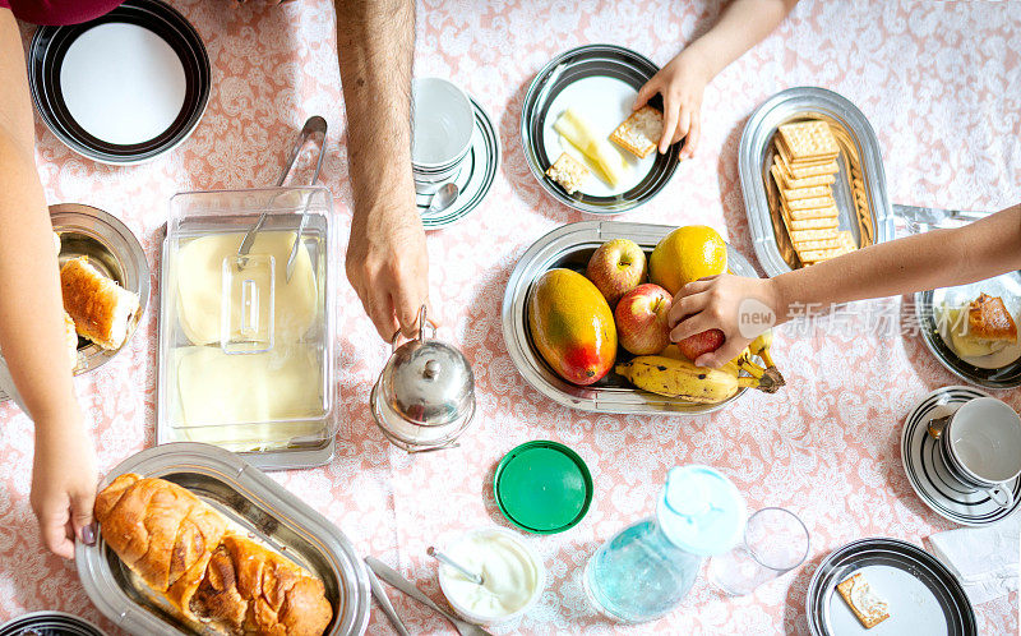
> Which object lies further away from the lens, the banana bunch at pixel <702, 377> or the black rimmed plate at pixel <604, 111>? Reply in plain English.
The farther one is the black rimmed plate.
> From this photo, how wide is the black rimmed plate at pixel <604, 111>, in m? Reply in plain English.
Somewhere near 0.207 m.
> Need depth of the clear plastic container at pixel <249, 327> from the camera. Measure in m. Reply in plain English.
Its depth is about 0.967 m.
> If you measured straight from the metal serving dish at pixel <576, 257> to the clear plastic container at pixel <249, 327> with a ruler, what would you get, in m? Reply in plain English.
I get 0.369 m.
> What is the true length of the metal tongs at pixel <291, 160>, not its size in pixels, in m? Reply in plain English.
I'd guess 0.184 m.
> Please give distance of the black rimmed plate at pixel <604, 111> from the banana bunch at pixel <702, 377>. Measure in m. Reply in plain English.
That's roughly 0.371 m.
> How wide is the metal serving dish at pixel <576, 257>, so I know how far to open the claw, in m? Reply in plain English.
Looks like 0.216 m.
